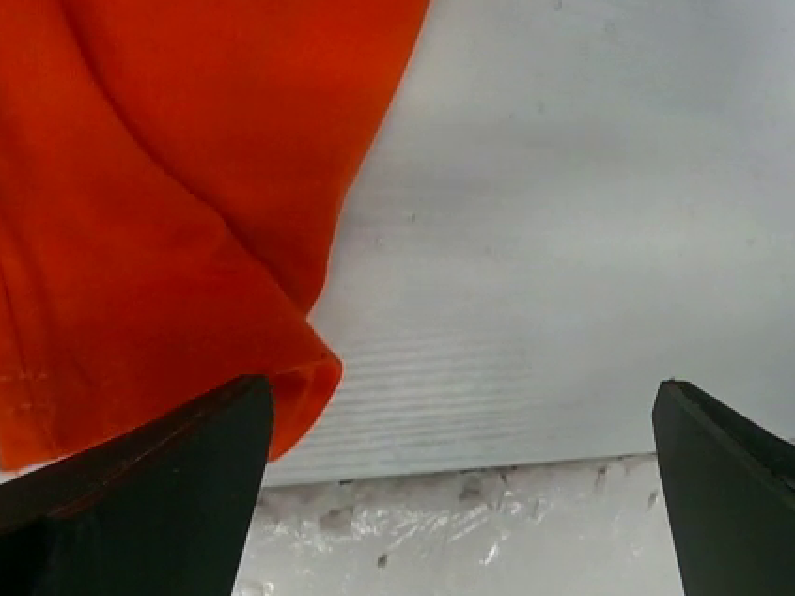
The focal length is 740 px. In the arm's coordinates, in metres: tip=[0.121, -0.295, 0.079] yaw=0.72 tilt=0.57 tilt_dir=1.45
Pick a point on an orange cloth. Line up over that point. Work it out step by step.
Orange cloth: at (153, 44)
Spot straight below the gripper: (368, 273)
Offset right in the image: about -0.042 m
Offset up in the image: about 0.062 m
Image right, in the arm's axes = (cos(yaw), sin(yaw)) = (cos(0.72), sin(0.72)) = (0.752, 0.659)
Image up, in the arm's axes = (-sin(yaw), cos(yaw)) = (-0.659, 0.752)
Move = offset right * image right + offset up * image up = -0.042 * (0.752, 0.659) + 0.062 * (-0.659, 0.752) = (-0.072, 0.019) m
New position = tip + move = (0.121, -0.295) + (-0.072, 0.019) = (0.049, -0.276) m
Length of the move = sqrt((-0.072)^2 + 0.019^2) = 0.074 m
Already lined up (within 0.02 m)? 0.074 >= 0.02, so no
